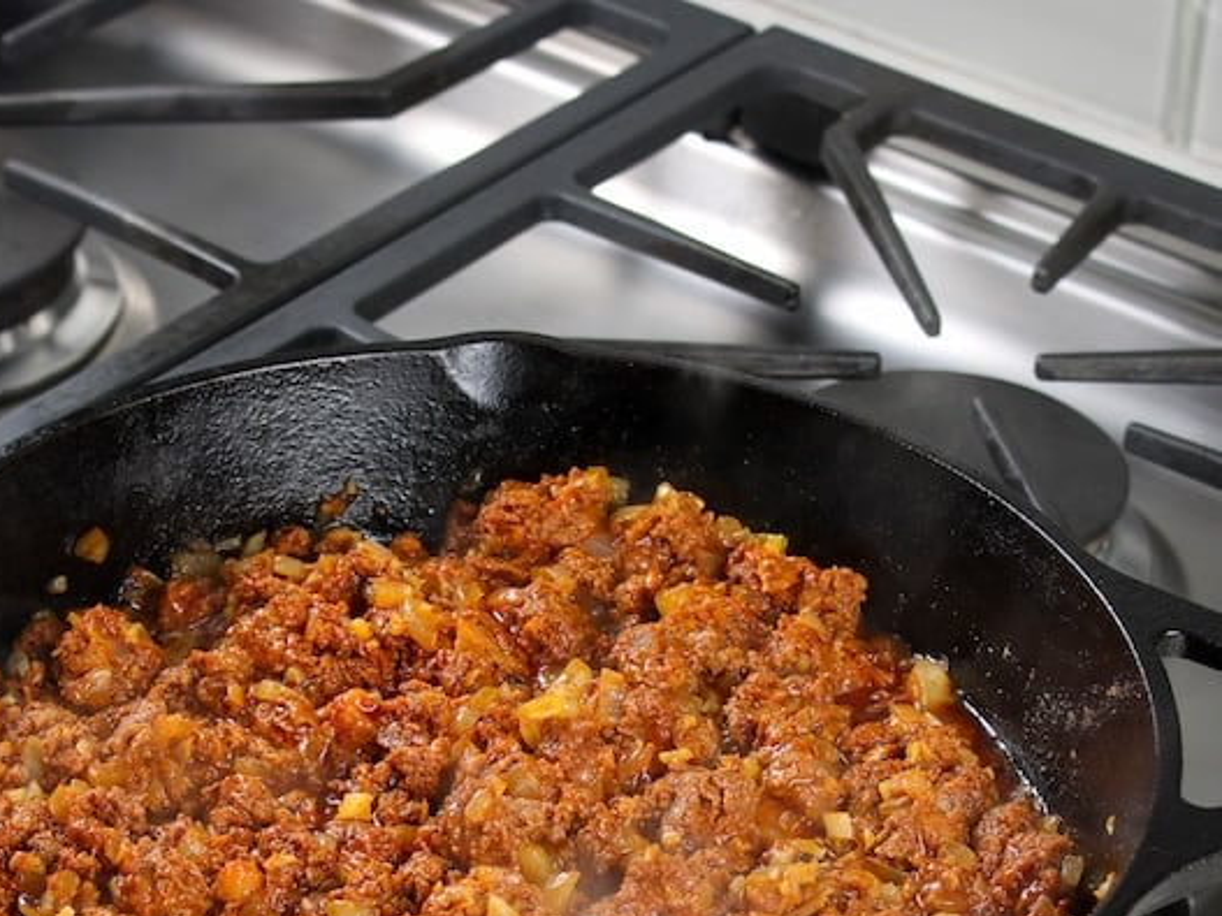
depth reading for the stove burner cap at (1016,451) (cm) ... 104.8
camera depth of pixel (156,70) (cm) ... 132.1
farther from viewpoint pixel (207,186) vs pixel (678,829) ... pixel (207,186)
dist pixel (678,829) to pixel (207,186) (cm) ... 42.2
